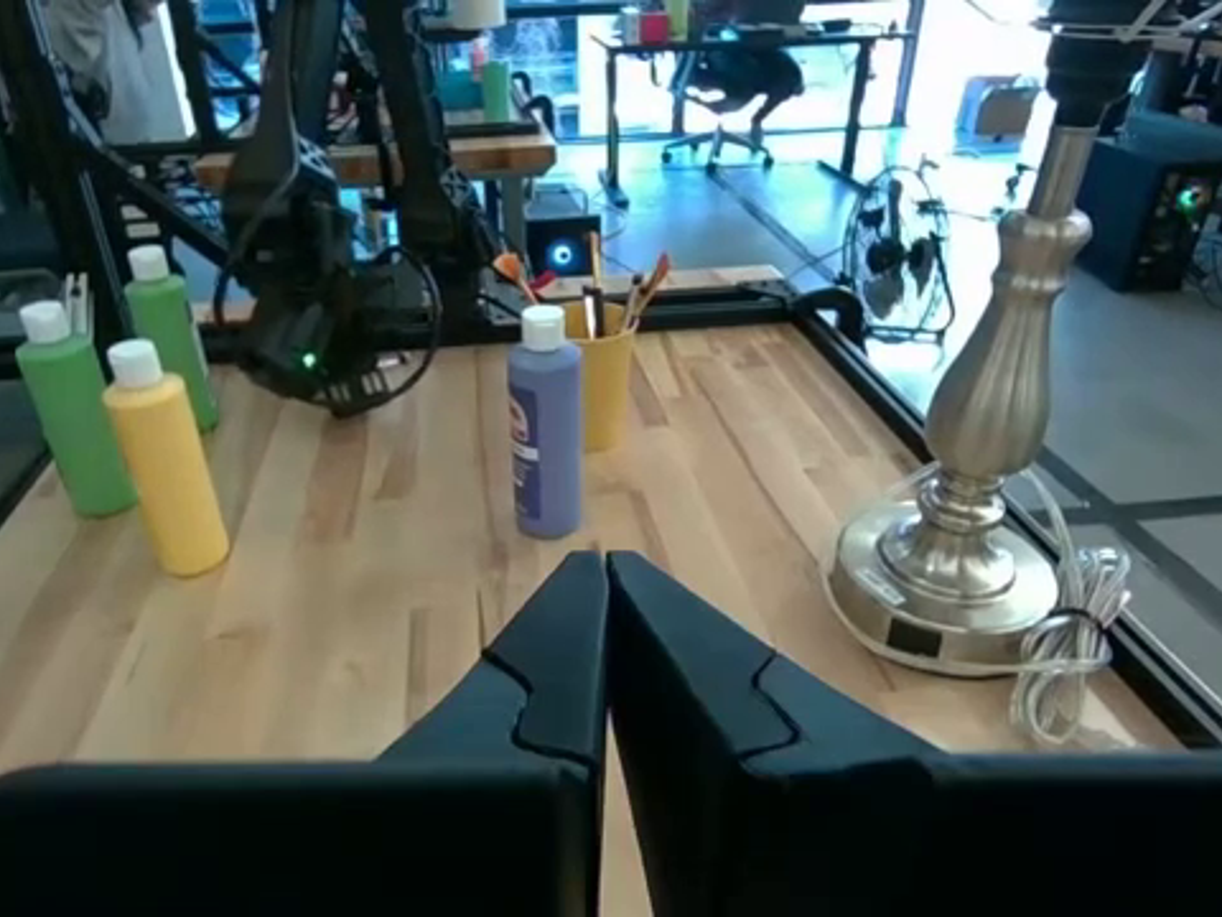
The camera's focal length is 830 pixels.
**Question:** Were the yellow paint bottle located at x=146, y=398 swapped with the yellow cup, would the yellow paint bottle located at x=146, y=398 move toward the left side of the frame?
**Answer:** no

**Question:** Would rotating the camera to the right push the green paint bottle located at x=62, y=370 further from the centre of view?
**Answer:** yes

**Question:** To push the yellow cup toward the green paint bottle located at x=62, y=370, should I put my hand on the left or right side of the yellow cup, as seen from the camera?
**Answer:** right

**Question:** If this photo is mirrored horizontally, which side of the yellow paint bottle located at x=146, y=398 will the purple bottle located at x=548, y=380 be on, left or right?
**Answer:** left

